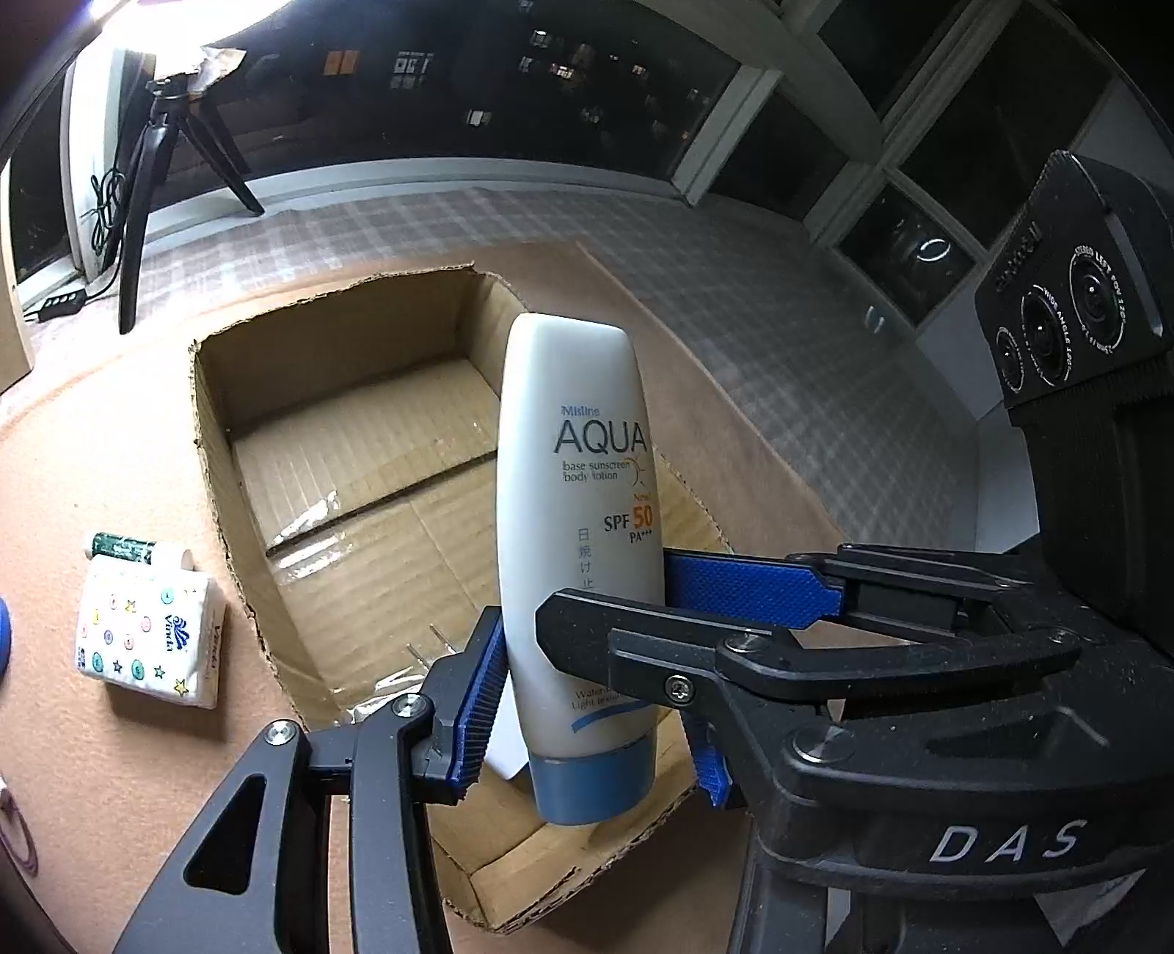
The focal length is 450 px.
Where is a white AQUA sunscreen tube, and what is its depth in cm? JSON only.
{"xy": [577, 514], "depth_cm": 10.3}
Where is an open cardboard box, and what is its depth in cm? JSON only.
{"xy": [219, 470], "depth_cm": 13.7}
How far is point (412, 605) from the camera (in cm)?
18.6
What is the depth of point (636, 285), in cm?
42.8
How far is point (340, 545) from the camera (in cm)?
18.4
